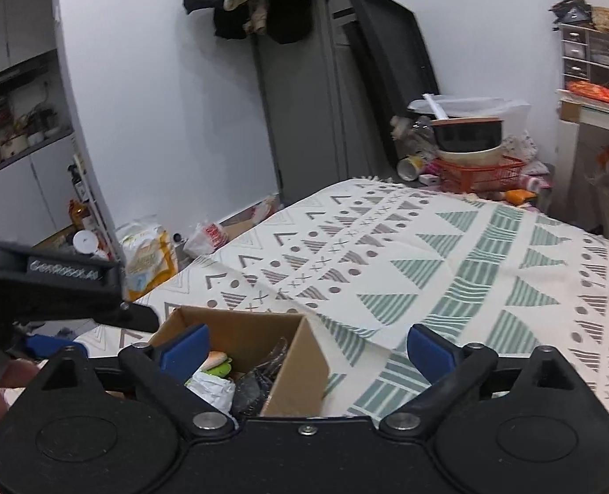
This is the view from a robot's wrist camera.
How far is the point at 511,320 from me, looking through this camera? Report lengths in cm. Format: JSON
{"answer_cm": 30.8}
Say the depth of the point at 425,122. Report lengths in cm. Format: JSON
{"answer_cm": 73.4}
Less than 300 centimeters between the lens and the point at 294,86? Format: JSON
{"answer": true}
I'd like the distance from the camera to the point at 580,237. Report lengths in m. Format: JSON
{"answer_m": 0.399}
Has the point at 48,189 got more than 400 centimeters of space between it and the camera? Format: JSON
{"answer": false}
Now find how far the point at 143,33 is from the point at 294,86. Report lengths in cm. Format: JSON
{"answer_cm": 73.6}
